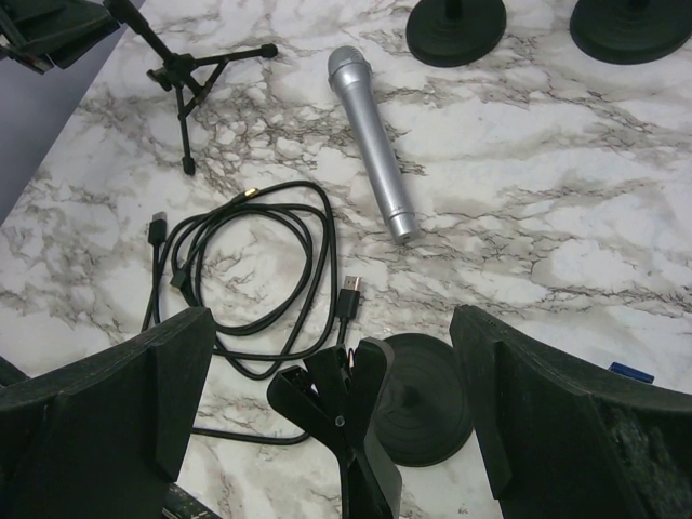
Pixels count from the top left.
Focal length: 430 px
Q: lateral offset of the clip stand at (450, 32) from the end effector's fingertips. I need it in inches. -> 4.7 right
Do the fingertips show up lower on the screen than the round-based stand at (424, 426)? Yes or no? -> no
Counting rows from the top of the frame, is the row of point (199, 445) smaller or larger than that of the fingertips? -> larger
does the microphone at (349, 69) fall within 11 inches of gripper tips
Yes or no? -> no
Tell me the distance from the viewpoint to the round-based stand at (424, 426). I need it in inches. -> 13.6
